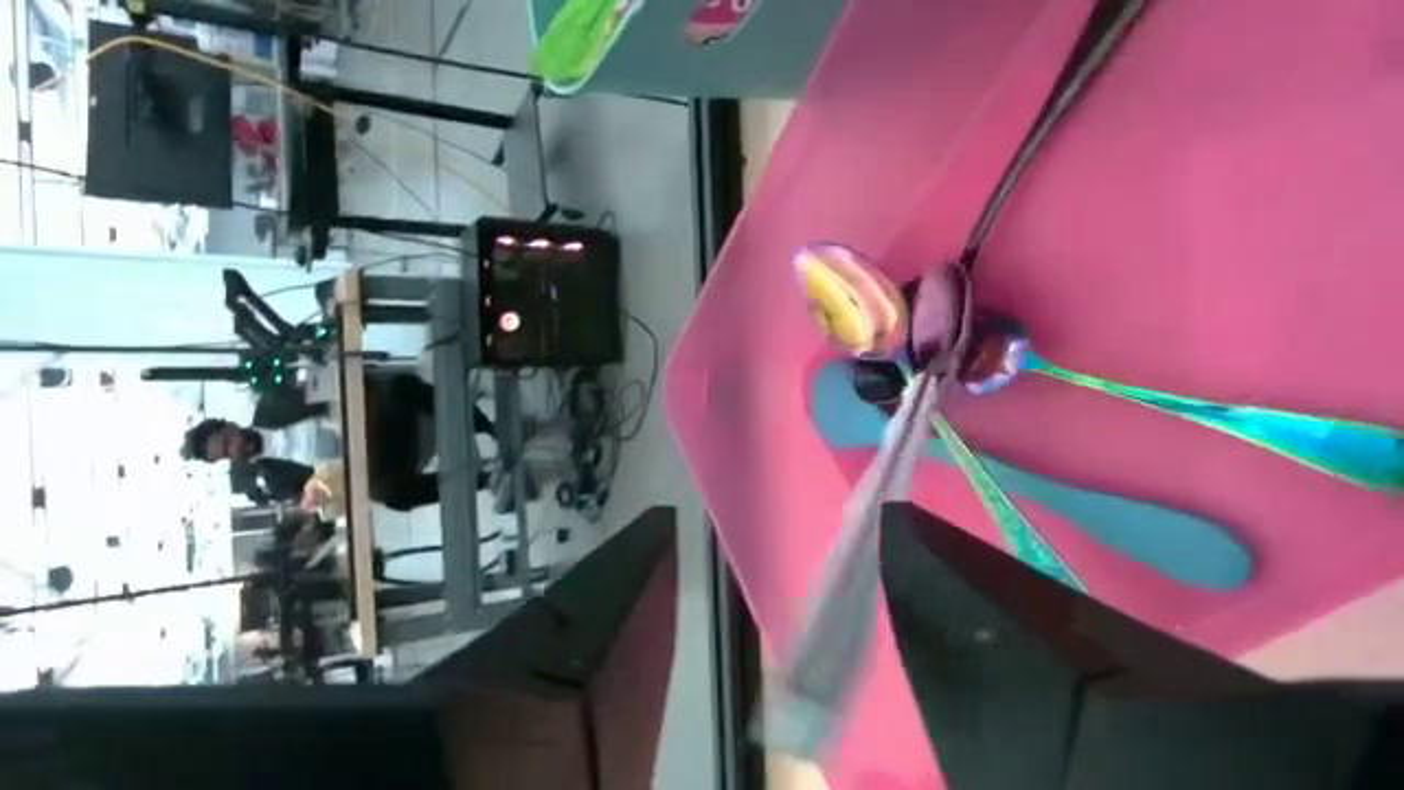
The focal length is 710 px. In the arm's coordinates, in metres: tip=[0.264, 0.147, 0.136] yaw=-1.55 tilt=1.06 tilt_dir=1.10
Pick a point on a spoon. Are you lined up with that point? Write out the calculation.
Spoon: pixel (1168, 538)
Spot straight below the gripper: (1224, 494)
Gap right in the image ≈ -0.014 m
Gap up in the image ≈ -0.013 m
Image right, in the arm's axes = (cos(yaw), sin(yaw)) = (cos(-1.55), sin(-1.55)) = (0.021, -1.000)
Image up, in the arm's axes = (-sin(yaw), cos(yaw)) = (1.000, 0.021)
Move = gap right × image right + gap up × image up = -0.014 × (0.021, -1.000) + (-0.013) × (1.000, 0.021) = (-0.013, 0.014) m
Goal = tip + move = (0.264, 0.147) + (-0.013, 0.014) = (0.251, 0.161) m
Length of the move = √((-0.013)² + 0.014²) = 0.019 m
Lined up (within 0.02 m)? 0.019 < 0.02, so yes
